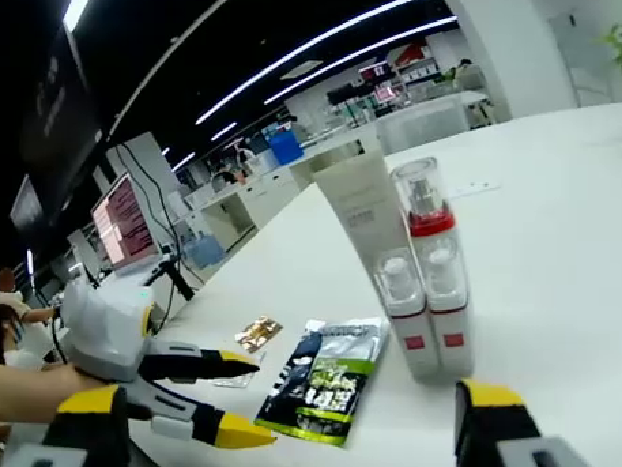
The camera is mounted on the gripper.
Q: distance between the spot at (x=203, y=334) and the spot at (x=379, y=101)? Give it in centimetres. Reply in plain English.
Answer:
The distance is about 504.2 cm.
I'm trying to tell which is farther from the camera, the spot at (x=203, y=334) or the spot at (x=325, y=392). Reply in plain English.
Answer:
The spot at (x=203, y=334), by depth.
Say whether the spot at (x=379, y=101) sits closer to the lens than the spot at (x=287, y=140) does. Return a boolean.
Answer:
False
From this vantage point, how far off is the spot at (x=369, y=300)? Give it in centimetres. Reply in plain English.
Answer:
Roughly 36.1 cm from the viewpoint.
